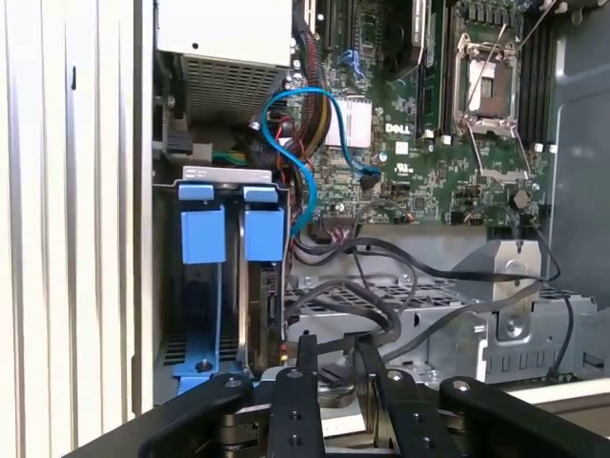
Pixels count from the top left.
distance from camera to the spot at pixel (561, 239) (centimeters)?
Around 41.5 centimeters.
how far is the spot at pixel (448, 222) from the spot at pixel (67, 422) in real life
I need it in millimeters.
Close to 398 millimeters.
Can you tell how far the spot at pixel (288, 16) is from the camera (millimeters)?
The camera is 185 millimeters from the spot at pixel (288, 16).
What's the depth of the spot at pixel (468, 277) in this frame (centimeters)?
Its depth is about 32.7 centimeters.
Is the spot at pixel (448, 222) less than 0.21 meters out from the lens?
no
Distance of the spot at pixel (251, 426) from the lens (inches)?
That's 3.9 inches.
